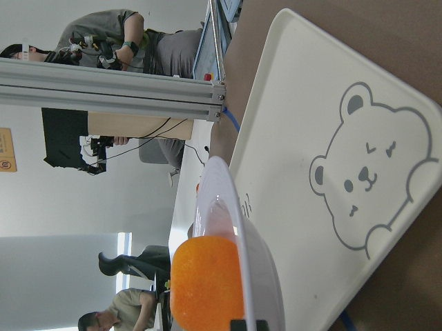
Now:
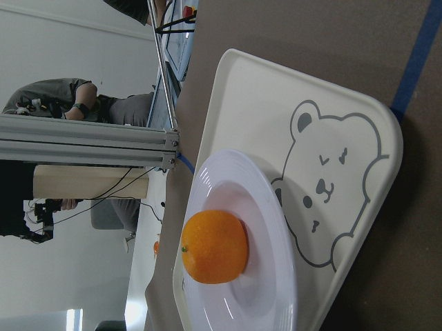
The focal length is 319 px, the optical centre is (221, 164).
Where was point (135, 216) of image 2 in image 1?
[180, 155]
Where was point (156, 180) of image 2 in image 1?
[200, 125]
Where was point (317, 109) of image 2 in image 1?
[370, 95]
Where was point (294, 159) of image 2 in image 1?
[340, 141]
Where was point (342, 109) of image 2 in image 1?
[397, 101]
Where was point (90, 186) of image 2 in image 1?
[139, 126]
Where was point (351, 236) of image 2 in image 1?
[389, 229]
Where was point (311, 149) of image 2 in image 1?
[359, 134]
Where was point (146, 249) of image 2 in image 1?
[189, 189]
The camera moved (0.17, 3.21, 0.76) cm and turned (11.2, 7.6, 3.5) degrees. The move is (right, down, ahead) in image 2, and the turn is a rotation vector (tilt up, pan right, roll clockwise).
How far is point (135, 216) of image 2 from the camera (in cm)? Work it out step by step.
Same point in image 1: (180, 155)
Lens distortion: small
Corrected for the turn = (180, 155) rotated by (-11.2, -7.6, -3.5) degrees = (136, 223)
Disparity in y = 223 - 216 = 7 px, too small to triangulate
Depth by eye ≈ 152.2 cm
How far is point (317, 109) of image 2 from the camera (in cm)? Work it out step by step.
Same point in image 1: (370, 95)
Lens distortion: small
Corrected for the turn = (370, 95) rotated by (-11.2, -7.6, -3.5) degrees = (316, 153)
Disparity in y = 153 - 109 = 44 px
Pixels from centre = 153 - 164 = -11 px
Depth = (focal length * move down - pixels from centre * move ahead) / disparity = (319 * 3.21 - (-11) * 0.76) / 44 = (1023.99 - (-8.36)) / 44 = 1032.35 / 44 = 23.5 cm
